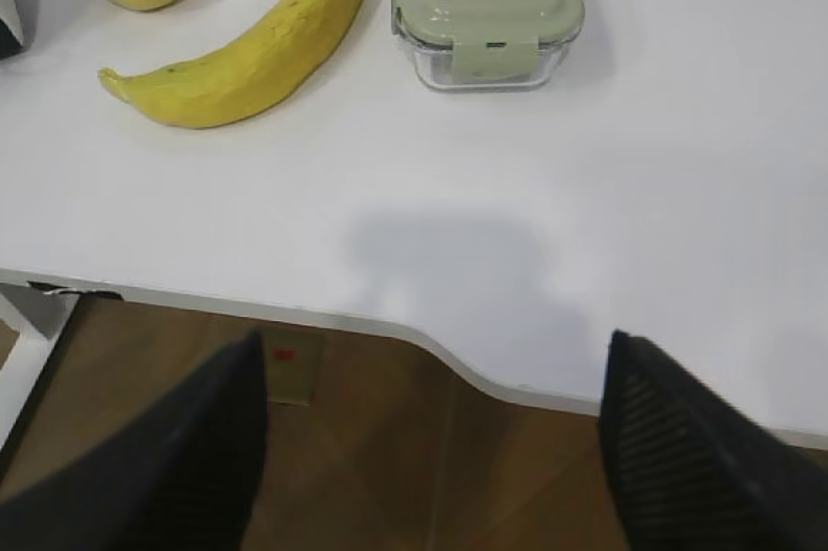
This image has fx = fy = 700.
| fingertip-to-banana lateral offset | 9.9 centimeters left |
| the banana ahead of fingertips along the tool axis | 30.5 centimeters |
